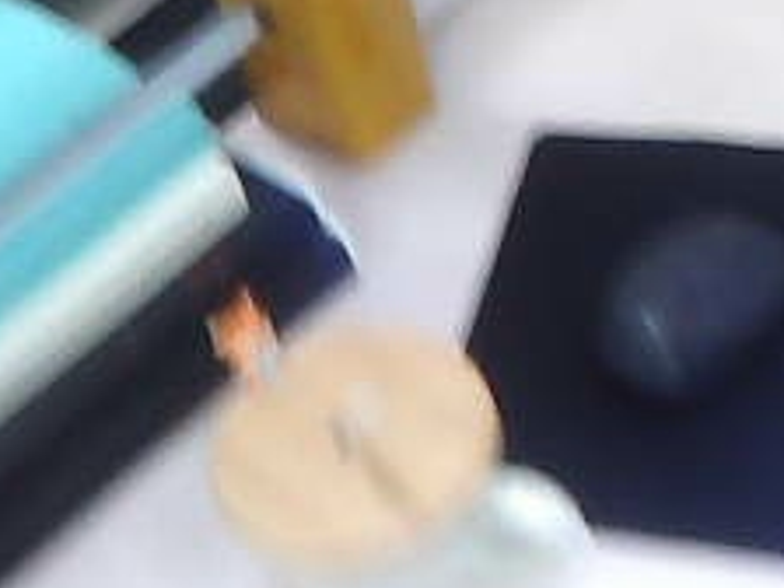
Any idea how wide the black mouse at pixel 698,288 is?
6.6 cm

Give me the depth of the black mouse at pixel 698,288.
63.3 cm

